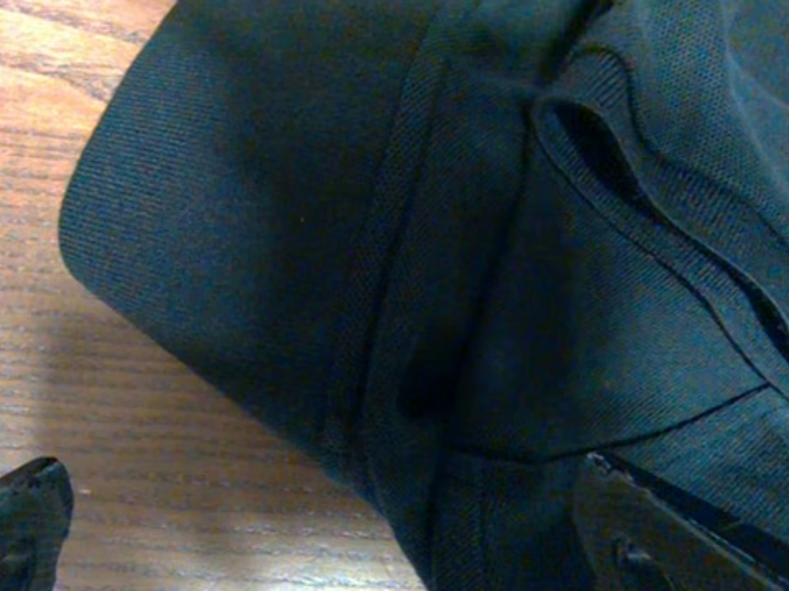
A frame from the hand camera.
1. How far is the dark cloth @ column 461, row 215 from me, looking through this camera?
10.7 cm
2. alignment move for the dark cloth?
Right 2.8 cm and up 4.0 cm
